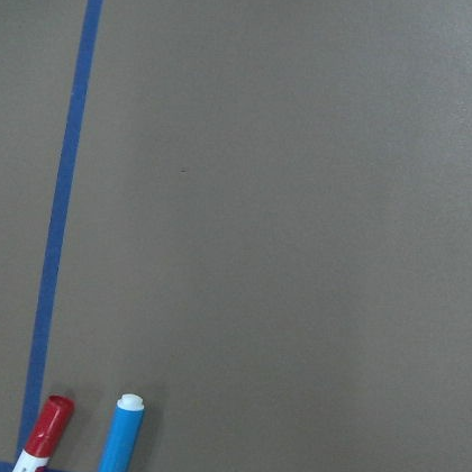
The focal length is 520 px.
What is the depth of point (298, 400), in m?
0.292
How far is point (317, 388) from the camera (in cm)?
29.2
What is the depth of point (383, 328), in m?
0.293
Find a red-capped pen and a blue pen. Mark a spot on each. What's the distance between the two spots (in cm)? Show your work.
Red-capped pen: at (57, 409), depth ≈ 29.0 cm
Blue pen: at (129, 407), depth ≈ 28.7 cm
Offset in the image plane ≈ 4.2 cm
Depth offset = 29.0 - 28.7 = 0.3 cm
Total distance = sqrt(offset in the image plane^2 + depth offset^2) = sqrt(4.2^2 + 0.3^2) = 4.2 cm
